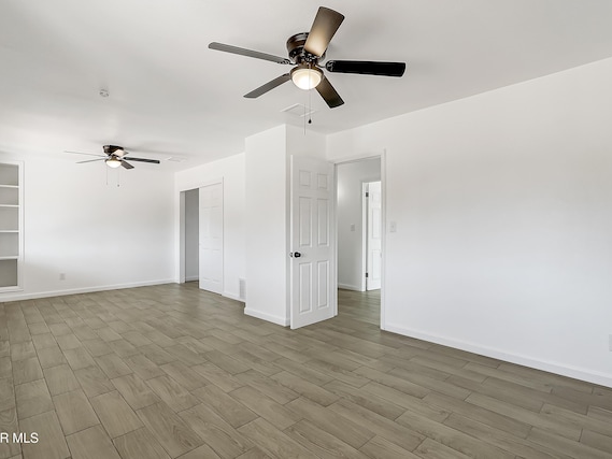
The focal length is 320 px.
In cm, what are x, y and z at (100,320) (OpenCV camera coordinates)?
(-281, 125, 443)

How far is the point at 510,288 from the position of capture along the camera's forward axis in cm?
301

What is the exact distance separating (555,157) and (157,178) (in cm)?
713

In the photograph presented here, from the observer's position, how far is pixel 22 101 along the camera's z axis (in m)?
3.31

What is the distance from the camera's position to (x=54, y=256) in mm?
6033

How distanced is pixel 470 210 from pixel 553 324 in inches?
47.9

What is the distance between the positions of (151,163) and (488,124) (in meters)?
5.98

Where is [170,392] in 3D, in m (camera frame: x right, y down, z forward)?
(-1.04, 1.26, 2.50)

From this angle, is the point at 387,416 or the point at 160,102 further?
the point at 160,102

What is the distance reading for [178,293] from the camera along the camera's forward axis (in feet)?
20.5

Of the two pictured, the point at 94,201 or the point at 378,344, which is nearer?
the point at 378,344

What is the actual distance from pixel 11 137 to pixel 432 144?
567cm

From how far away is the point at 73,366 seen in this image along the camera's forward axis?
118 inches

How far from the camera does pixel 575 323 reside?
8.82 ft

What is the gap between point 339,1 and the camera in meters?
1.89

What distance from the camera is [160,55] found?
246cm

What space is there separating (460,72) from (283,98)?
1.65m

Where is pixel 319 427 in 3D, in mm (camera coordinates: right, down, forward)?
(90, 1262, 2060)

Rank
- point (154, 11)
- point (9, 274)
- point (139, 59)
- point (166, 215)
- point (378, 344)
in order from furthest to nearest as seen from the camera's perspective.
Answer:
point (166, 215) > point (9, 274) > point (378, 344) > point (139, 59) > point (154, 11)

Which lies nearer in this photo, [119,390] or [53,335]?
[119,390]

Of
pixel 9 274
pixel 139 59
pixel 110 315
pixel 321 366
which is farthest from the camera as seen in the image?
pixel 9 274

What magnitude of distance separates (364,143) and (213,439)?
11.4ft

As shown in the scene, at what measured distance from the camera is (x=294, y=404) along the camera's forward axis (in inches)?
91.4
